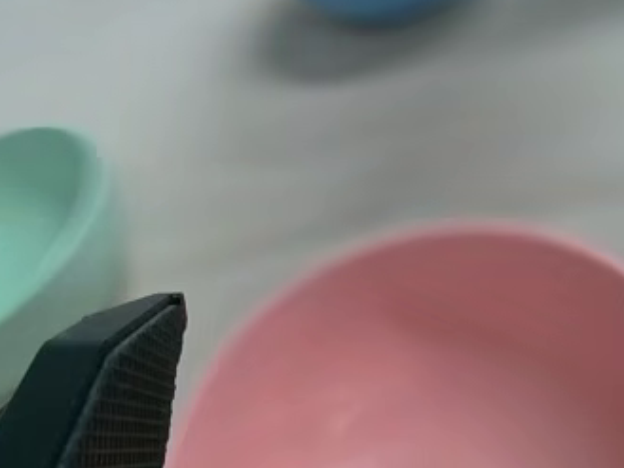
[request] Let me know the depth of the surface at (499, 19). Round it.
[reply] 35 cm.
[request] How far does the surface at (499, 19) sit from the surface at (31, 374)? Round it.
[reply] 33 cm.
[request] How far is the surface at (114, 270) to the surface at (520, 406)? Round it.
[reply] 18 cm.
[request] What's the distance to the surface at (31, 374) from the camera position? Round it.
[reply] 7 cm.
[request] camera to the surface at (114, 270) distance pls
Round it.
[reply] 31 cm.
